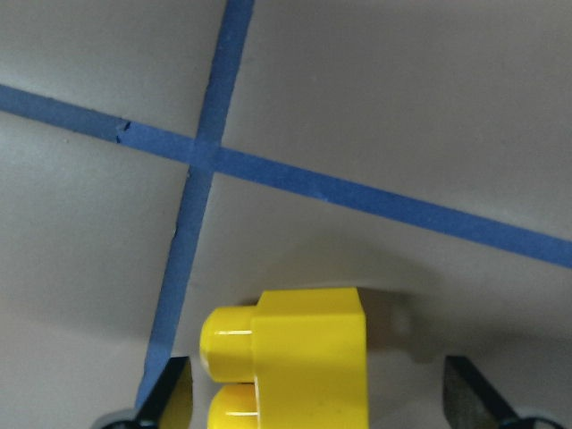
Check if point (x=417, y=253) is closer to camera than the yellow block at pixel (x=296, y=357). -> Nope
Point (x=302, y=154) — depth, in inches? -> 6.3 inches
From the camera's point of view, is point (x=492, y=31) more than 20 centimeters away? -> Nope
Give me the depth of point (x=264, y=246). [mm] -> 168 millimeters
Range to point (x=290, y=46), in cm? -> 15.2 centimeters
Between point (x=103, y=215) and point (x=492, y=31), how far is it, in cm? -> 16.3 centimeters
